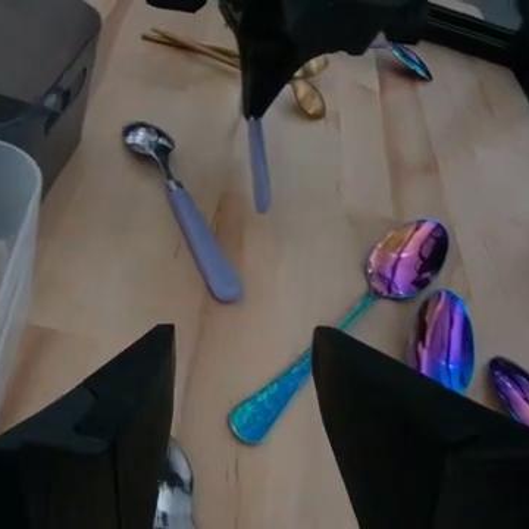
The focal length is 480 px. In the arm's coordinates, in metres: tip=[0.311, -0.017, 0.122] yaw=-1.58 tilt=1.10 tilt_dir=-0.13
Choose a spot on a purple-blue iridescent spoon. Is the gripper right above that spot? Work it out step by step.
Purple-blue iridescent spoon: at (441, 347)
Where the gripper would land: (163, 506)
Offset right in the image ≈ 0.149 m
Offset up in the image ≈ 0.087 m
Image right, in the arm's axes = (cos(yaw), sin(yaw)) = (cos(-1.58), sin(-1.58)) = (-0.009, -1.000)
Image up, in the arm's axes = (-sin(yaw), cos(yaw)) = (1.000, -0.009)
Move = offset right × image right + offset up × image up = 0.149 × (-0.009, -1.000) + 0.087 × (1.000, -0.009) = (0.086, -0.150) m
Goal = tip + move = (0.311, -0.017) + (0.086, -0.150) = (0.397, -0.167) m
Length of the move = √(0.086² + (-0.150)²) = 0.173 m
Lined up (within 0.02 m)? 0.173 ≥ 0.02, so no
